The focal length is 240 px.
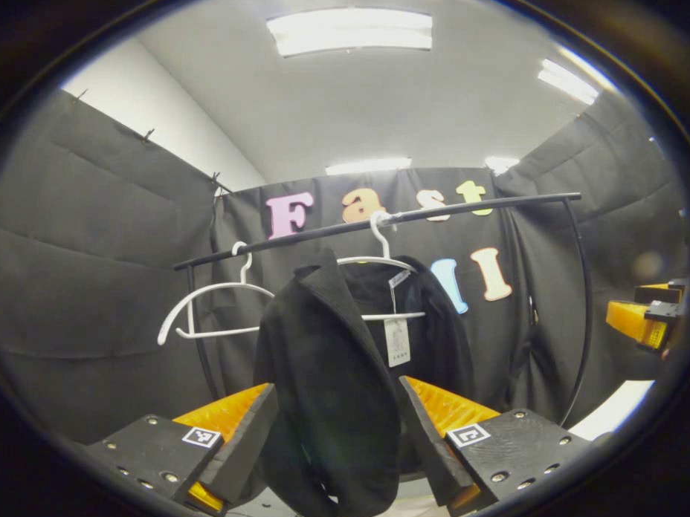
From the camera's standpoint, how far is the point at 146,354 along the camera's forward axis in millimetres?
614

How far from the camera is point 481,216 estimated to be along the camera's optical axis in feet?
3.61

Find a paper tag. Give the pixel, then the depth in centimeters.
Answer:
(397, 340), 39.1 centimeters

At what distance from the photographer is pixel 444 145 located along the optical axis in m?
2.45

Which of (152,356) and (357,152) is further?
(357,152)

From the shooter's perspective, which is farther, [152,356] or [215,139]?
[215,139]

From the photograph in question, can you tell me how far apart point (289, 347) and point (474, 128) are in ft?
9.84

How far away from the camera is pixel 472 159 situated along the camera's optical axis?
2.58 m

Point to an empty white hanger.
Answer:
(210, 302)

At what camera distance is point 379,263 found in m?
0.42

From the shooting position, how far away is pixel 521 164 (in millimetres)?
1140

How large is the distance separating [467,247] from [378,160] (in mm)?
2292

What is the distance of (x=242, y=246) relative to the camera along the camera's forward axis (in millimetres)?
465

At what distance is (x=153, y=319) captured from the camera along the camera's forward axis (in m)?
0.72

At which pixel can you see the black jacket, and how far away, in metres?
(329, 388), 0.238 metres

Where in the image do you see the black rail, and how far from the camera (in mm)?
(380, 220), 425 mm

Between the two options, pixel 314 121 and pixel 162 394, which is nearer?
pixel 162 394

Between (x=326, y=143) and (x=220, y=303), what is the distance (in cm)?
239.7

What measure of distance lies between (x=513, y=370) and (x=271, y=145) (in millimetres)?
3199

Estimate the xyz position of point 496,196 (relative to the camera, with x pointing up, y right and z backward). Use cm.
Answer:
(41.6, 89.0, -114.9)

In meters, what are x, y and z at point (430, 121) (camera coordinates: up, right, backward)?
(1.728, 0.968, -2.106)
